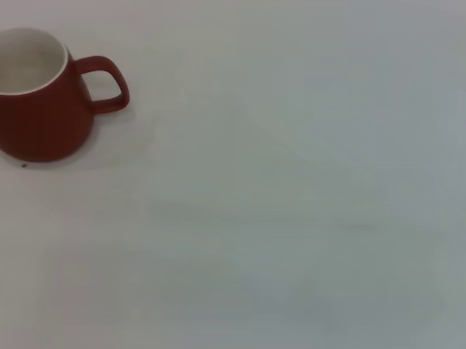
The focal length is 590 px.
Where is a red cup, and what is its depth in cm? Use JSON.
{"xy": [39, 111], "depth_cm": 48.2}
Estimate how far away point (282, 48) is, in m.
0.646
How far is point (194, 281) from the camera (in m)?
0.500
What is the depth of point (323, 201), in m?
0.552
